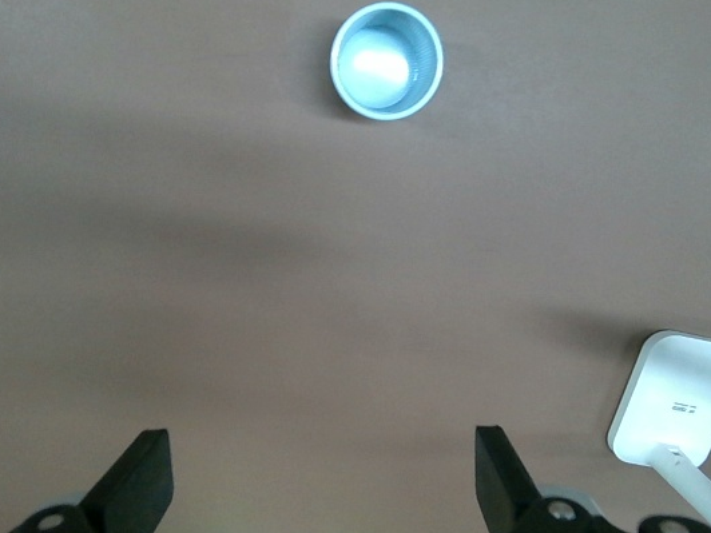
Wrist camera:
Can you measure the pale blue cup at 385,59 to the white block at 679,393? -> distance from the pale blue cup at 385,59 to the white block at 679,393 is roughly 0.500 m
Compare the pale blue cup at 385,59 with the white block at 679,393: which one is closer to the camera? -> In the depth comparison of the pale blue cup at 385,59 and the white block at 679,393, the closer one is the pale blue cup.
What's the straight distance from the spot at pixel 436,62 over to the spot at pixel 503,138? -> The actual distance between the spot at pixel 436,62 and the spot at pixel 503,138 is close to 0.137 m.
Of the two, the spot at pixel 210,410 and the spot at pixel 503,138, which one is farther back? -> Of the spot at pixel 210,410 and the spot at pixel 503,138, the one farther from the camera is the spot at pixel 210,410.
Roughly how far is the spot at pixel 412,452 from the spot at pixel 293,243 in the actual scene? -> The segment joining the spot at pixel 412,452 and the spot at pixel 293,243 has a length of 0.292 m.
When you look at this picture and think about how far things are from the camera, which would you say is nearer, the spot at pixel 412,452 or the spot at pixel 213,95? -> Measured from the camera, the closer of the spot at pixel 412,452 and the spot at pixel 213,95 is the spot at pixel 213,95.
Pick the nearer of the spot at pixel 594,160 and the spot at pixel 436,62. -> Between the spot at pixel 594,160 and the spot at pixel 436,62, the one that comes first in depth is the spot at pixel 436,62.
What is the distance between the spot at pixel 213,95 and the spot at pixel 210,410, measured point to point? -> A string stretched from the spot at pixel 213,95 to the spot at pixel 210,410 would measure 0.352 m.
